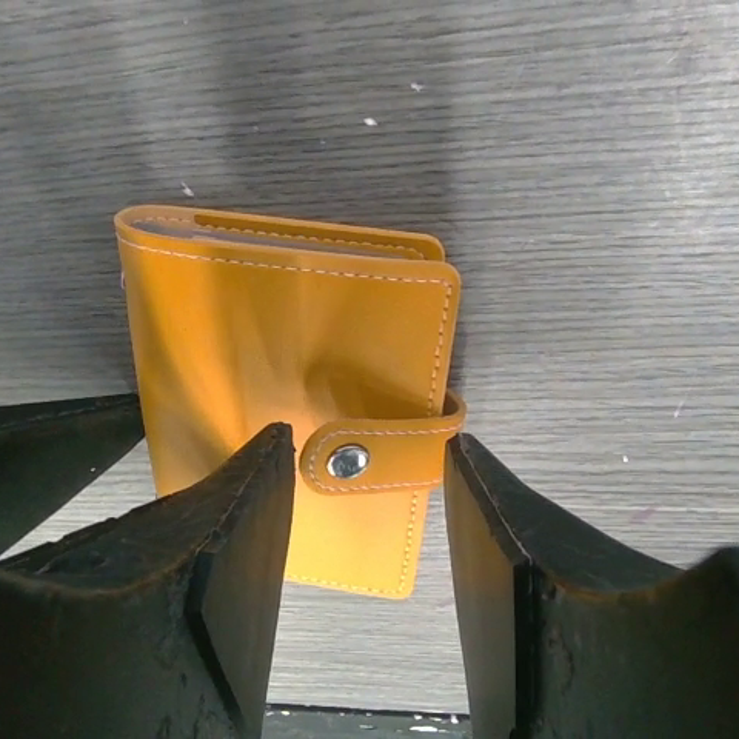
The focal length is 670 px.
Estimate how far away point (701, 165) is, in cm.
13.8
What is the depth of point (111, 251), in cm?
16.3
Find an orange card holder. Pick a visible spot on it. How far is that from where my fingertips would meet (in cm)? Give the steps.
Where the fingertips would meet: at (367, 447), depth ~ 14.9 cm
Orange card holder: at (293, 314), depth ~ 14.5 cm
Forward = object depth - fingertip depth = 14.5 - 14.9 = -0.4 cm
Right of the fingertips ~ -1.6 cm
Down from the fingertips ~ -2.9 cm
Total distance = sqrt(forward**2 + right**2 + down**2) = sqrt((-0.4)**2 + (-1.6)**2 + (-2.9)**2) = 3.3 cm
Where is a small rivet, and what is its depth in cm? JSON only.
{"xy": [347, 462], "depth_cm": 15.2}
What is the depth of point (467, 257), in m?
0.154
